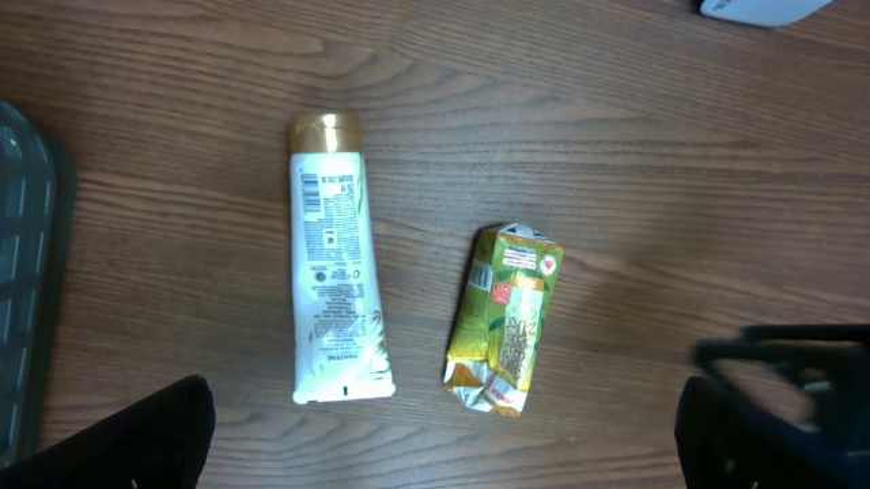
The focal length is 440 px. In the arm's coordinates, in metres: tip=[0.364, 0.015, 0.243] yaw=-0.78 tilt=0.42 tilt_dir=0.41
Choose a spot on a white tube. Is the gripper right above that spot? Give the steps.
White tube: at (343, 361)
Going straight down, the gripper lands at: (382, 266)
Gap right in the picture ~ -0.029 m
Gap up in the picture ~ -0.068 m
Picture right, in the arm's axes = (cos(yaw), sin(yaw)) = (cos(-0.78), sin(-0.78)) = (0.711, -0.703)
Picture up, in the arm's axes = (-sin(yaw), cos(yaw)) = (0.703, 0.711)
Move = gap right * picture right + gap up * picture up = -0.029 * (0.711, -0.703) + (-0.068) * (0.703, 0.711) = (-0.068, -0.028) m
Target = tip + move = (0.364, 0.015) + (-0.068, -0.028) = (0.296, -0.013) m
Length of the move = sqrt((-0.068)**2 + (-0.028)**2) = 0.074 m
Lined up (within 0.02 m)? 0.074 >= 0.02, so no
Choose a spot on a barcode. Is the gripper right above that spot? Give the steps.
Barcode: at (481, 270)
Going straight down, the gripper lands at: (382, 266)
Gap right in the picture ~ 0.071 m
Gap up in the picture ~ 0.000 m
Picture right, in the arm's axes = (cos(yaw), sin(yaw)) = (cos(-0.78), sin(-0.78)) = (0.711, -0.703)
Picture up, in the arm's axes = (-sin(yaw), cos(yaw)) = (0.703, 0.711)
Move = gap right * picture right + gap up * picture up = 0.071 * (0.711, -0.703) + 0.000 * (0.703, 0.711) = (0.050, -0.050) m
Target = tip + move = (0.364, 0.015) + (0.050, -0.050) = (0.414, -0.035) m
Length of the move = sqrt(0.050**2 + (-0.050)**2) = 0.071 m
Lined up (within 0.02 m)? 0.071 >= 0.02, so no
